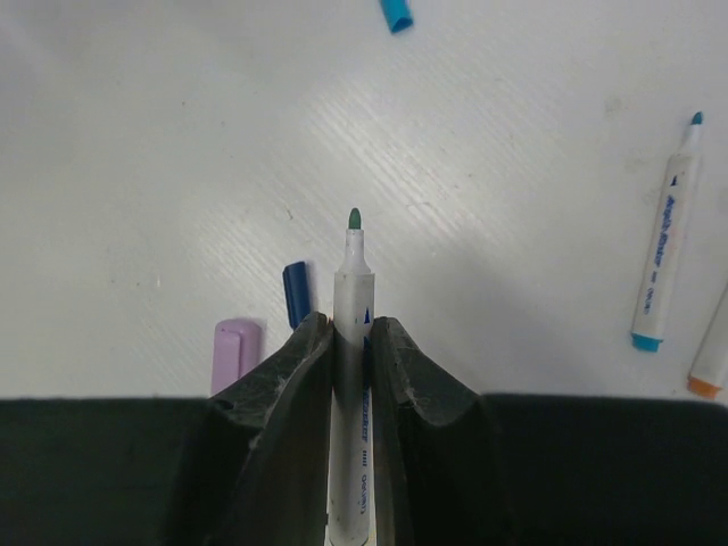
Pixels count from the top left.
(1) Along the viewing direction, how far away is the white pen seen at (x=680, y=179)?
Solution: Roughly 199 mm.
